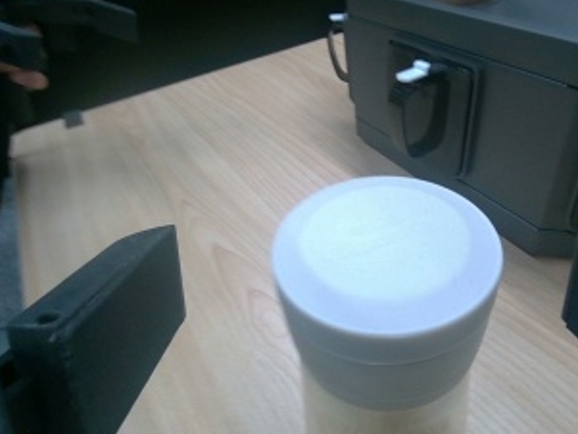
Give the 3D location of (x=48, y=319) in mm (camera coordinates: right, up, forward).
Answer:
(-35, -15, 66)

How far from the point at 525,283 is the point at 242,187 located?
10.42 inches

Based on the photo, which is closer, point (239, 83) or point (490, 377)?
point (490, 377)

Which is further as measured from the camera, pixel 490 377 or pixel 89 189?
pixel 89 189

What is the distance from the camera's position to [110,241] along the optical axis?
0.39m

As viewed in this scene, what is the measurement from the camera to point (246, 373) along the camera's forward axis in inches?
9.71

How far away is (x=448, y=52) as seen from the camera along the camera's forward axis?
293mm

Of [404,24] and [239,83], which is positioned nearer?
[404,24]

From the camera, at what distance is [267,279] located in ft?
1.01

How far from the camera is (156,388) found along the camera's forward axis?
251 millimetres

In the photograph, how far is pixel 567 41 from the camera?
21.6 cm

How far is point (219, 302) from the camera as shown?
297 millimetres

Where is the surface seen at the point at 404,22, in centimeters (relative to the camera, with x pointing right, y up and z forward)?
(9.2, 15.6, 32.3)

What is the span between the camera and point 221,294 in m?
0.30

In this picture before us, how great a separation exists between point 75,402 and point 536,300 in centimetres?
26.2

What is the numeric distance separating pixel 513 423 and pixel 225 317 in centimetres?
18.0

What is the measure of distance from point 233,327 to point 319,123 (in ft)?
1.00

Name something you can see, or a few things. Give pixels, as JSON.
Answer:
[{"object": "rack", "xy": [546, 108]}]
